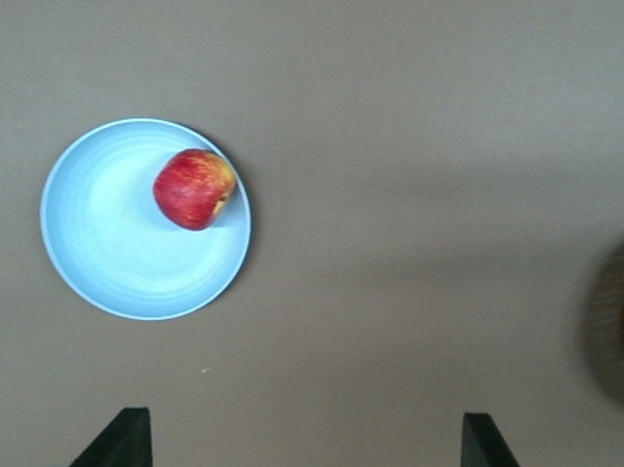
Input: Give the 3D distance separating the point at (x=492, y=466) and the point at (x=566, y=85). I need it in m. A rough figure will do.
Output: 0.53 meters
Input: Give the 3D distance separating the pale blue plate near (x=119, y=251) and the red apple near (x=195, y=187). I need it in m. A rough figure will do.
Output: 0.13 meters
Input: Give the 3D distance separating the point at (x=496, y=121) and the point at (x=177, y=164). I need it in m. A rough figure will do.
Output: 0.33 meters
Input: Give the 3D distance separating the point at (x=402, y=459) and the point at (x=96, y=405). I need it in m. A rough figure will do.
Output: 0.35 meters
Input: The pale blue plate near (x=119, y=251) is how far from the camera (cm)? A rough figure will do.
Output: 55 centimeters
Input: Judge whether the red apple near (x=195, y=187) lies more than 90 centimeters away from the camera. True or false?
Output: false
